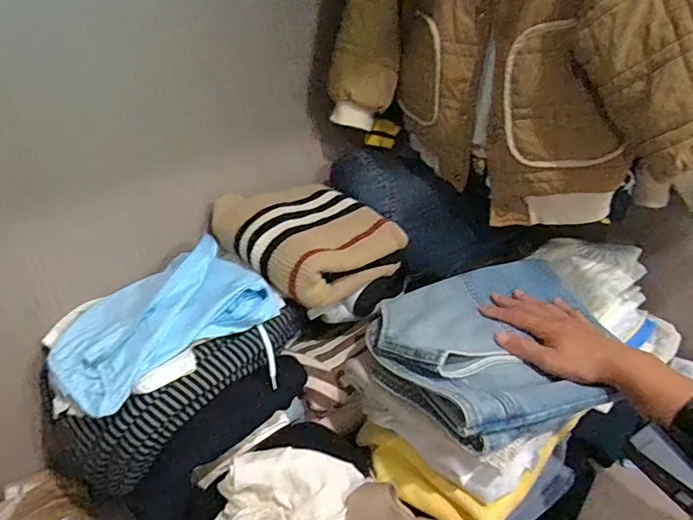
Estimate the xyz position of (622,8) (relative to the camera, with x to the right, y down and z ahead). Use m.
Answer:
(0.231, -0.211, 0.400)

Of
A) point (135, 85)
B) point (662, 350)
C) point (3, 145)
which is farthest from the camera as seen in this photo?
point (662, 350)

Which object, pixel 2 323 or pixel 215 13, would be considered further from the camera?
pixel 215 13

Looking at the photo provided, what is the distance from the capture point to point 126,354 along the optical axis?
47.2 cm

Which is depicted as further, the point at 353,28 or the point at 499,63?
the point at 353,28

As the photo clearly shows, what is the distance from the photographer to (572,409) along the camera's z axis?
439mm

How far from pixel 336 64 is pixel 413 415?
1.474 feet

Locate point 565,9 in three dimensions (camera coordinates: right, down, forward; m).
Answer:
(0.205, -0.234, 0.448)

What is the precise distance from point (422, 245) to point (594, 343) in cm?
26.3

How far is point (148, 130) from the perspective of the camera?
0.611m

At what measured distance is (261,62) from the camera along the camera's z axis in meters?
0.669

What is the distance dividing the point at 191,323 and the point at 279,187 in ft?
0.947

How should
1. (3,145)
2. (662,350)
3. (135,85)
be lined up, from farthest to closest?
(662,350)
(135,85)
(3,145)

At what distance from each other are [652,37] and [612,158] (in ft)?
0.417

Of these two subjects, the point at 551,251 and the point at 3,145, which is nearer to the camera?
the point at 3,145

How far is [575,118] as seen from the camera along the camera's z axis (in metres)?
0.484

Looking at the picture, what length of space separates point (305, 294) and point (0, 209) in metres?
0.329

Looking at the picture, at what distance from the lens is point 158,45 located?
0.590 metres

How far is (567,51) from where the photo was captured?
45.4 centimetres

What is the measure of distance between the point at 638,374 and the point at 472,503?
20.1 cm

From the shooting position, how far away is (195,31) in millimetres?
614

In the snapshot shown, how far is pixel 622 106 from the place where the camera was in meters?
0.433

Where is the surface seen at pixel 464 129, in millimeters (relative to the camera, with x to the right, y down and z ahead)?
(152, -168, 621)
